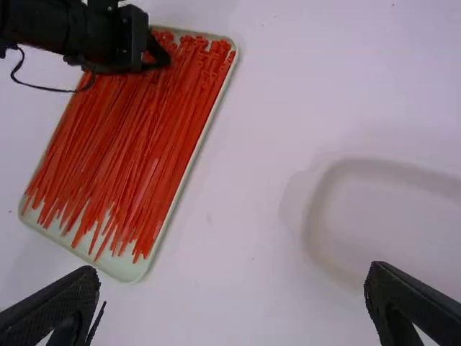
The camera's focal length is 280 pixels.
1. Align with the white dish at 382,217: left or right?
right
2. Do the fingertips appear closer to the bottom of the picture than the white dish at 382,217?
yes
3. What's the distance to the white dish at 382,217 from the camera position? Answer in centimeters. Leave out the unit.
31
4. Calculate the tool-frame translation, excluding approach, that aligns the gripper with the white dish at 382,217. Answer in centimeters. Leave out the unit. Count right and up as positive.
[16, -10]
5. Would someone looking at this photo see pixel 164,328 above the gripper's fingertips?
no
